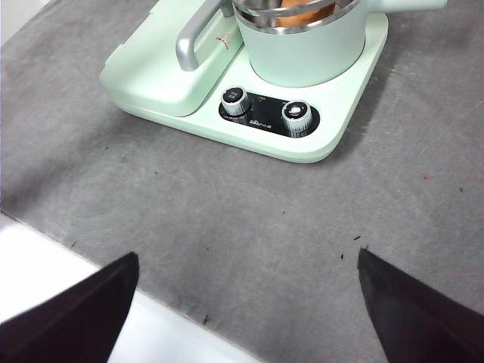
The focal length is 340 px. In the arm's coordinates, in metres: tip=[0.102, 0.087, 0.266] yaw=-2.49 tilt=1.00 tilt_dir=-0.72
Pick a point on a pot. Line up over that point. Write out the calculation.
Pot: pixel (302, 53)
Going straight down, the gripper lands at: (324, 358)
Offset right in the picture ≈ 0.024 m (measured in the arm's xy plane; from this camera angle, the point appears left of the landing spot)
Offset up in the picture ≈ 0.291 m
Picture right, in the arm's axes = (cos(yaw), sin(yaw)) = (cos(-2.49), sin(-2.49)) = (-0.795, -0.606)
Picture up, in the arm's axes = (-sin(yaw), cos(yaw)) = (0.606, -0.795)
Move = offset right × picture right + offset up × picture up = 0.024 × (-0.795, -0.606) + 0.291 × (0.606, -0.795) = (0.157, -0.246) m
Target = tip + move = (0.102, 0.087) + (0.157, -0.246) = (0.259, -0.159) m
Length of the move = √(0.157² + (-0.246)²) = 0.292 m
Already lined up (within 0.02 m)? 0.292 ≥ 0.02, so no
